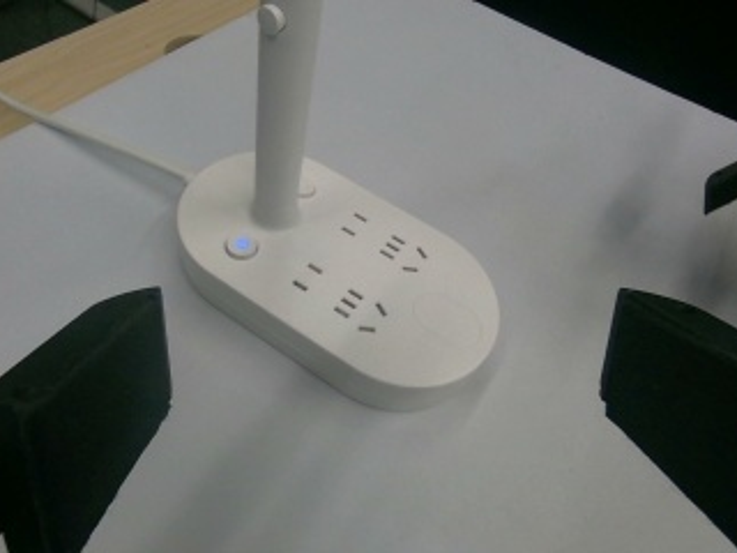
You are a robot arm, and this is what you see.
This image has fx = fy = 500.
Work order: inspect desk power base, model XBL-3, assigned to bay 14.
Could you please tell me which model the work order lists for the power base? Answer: The work order lists the model as XBL-3.
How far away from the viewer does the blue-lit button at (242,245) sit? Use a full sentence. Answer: In this image, the depth of the blue-lit button at (242,245) is roughly 245 mm.
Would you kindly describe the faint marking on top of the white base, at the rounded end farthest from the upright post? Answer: It is a faint round outline.
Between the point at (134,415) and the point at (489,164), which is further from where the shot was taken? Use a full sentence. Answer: For the point at (489,164) versus the point at (134,415), the deeper object is the point at (489,164).
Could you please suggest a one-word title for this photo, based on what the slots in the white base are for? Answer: Outlets
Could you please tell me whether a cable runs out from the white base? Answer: Yes, it does.
